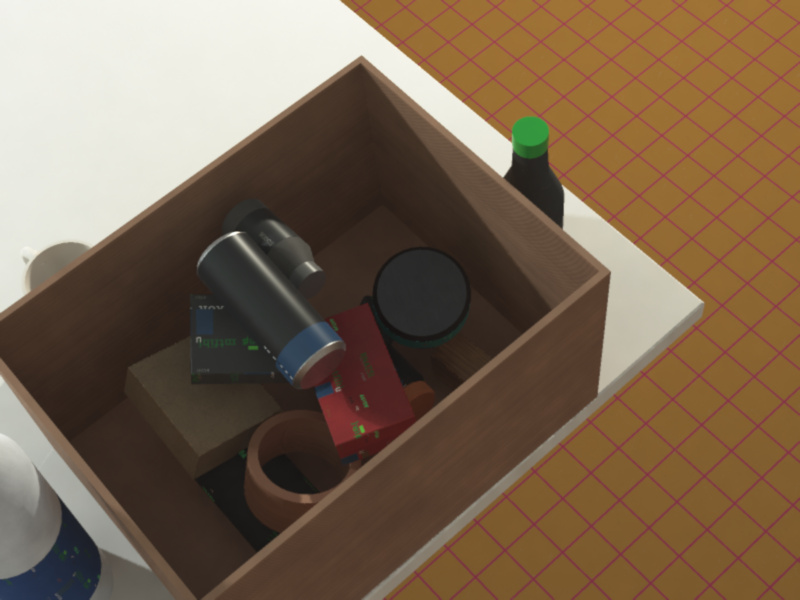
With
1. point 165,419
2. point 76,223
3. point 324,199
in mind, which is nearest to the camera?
point 165,419

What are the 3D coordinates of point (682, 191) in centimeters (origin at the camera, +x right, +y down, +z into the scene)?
(44.4, -17.0, 214.9)

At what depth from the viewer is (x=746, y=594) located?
1822 mm

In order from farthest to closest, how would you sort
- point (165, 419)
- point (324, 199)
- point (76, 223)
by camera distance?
point (76, 223)
point (324, 199)
point (165, 419)

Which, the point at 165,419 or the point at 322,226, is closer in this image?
the point at 165,419

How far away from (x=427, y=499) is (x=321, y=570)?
0.365 ft

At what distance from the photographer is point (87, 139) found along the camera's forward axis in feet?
4.707

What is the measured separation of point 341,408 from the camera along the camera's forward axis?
109.7cm

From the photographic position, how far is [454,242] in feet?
4.158

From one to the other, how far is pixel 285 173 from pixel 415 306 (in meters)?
0.168

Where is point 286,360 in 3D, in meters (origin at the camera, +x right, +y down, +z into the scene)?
(-0.088, 0.047, 1.061)

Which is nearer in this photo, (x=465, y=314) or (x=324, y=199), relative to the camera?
(x=465, y=314)

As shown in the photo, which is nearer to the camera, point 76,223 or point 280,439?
point 280,439

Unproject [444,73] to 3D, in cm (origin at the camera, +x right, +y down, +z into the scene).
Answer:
(7.5, -38.1, 230.4)

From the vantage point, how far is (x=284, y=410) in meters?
1.256

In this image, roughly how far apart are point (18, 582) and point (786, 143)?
1524mm

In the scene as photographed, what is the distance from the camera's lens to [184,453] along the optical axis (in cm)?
112.5

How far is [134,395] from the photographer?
115.5cm

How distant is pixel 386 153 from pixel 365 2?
1198 mm

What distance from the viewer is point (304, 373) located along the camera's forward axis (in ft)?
3.469

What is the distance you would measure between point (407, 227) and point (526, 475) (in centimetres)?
68.9

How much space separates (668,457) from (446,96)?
741 millimetres

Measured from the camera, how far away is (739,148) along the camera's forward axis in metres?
2.181
